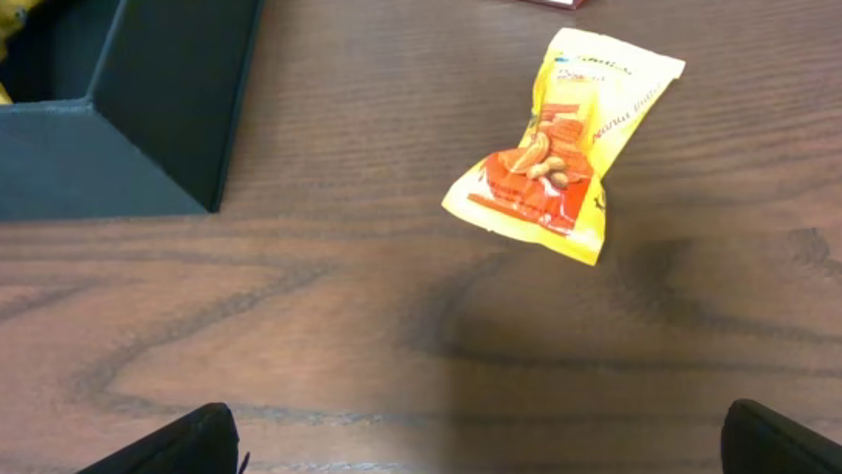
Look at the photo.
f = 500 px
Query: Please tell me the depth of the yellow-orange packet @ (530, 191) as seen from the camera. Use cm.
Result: About 19.6 centimeters
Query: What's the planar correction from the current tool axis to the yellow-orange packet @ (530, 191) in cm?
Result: Right 2.2 centimeters, then up 1.3 centimeters
